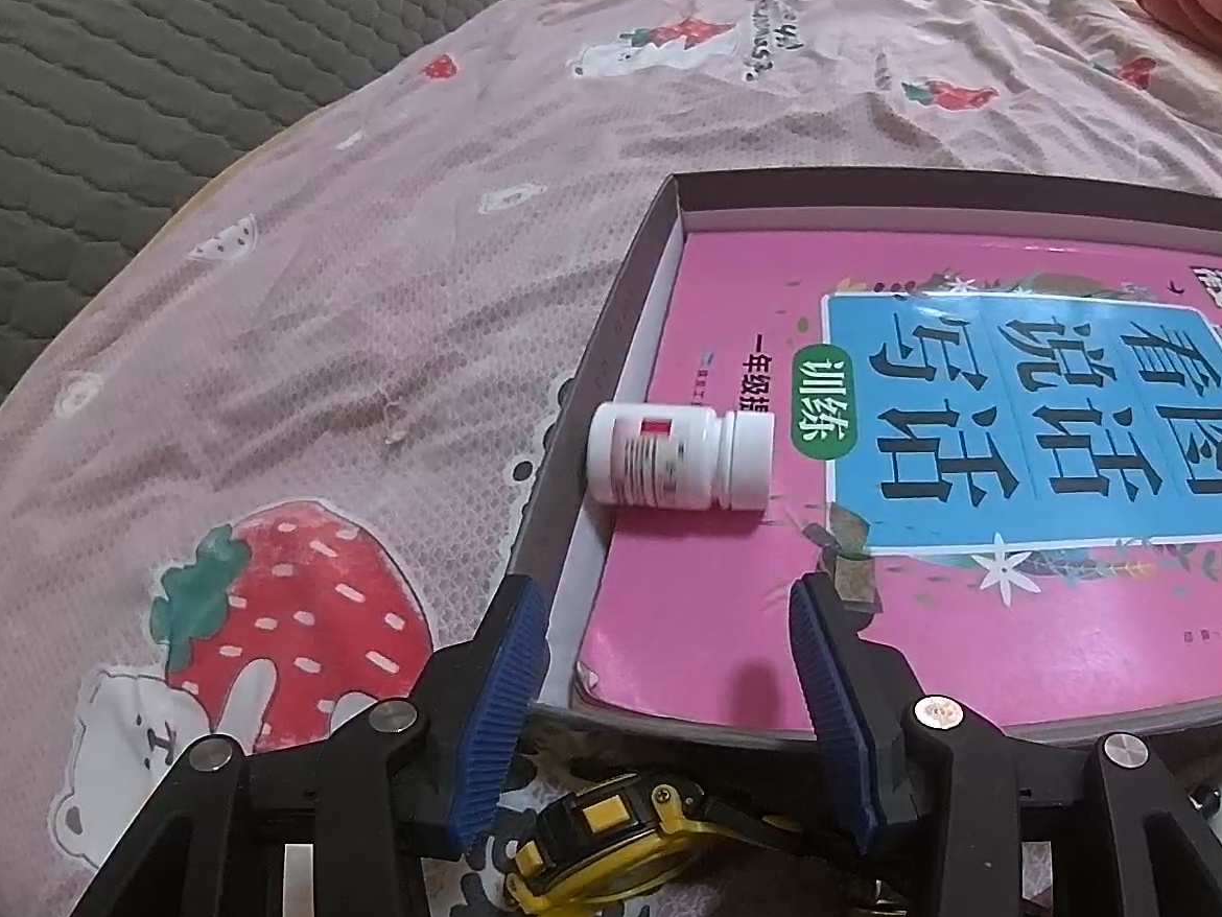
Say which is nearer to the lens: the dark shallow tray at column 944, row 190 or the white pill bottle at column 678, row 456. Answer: white pill bottle
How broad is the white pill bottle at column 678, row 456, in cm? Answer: 2.7
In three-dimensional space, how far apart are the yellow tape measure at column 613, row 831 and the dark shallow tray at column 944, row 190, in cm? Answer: 26.3
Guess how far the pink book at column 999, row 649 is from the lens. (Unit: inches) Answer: 5.2
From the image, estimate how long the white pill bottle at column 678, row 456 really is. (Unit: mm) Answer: 46
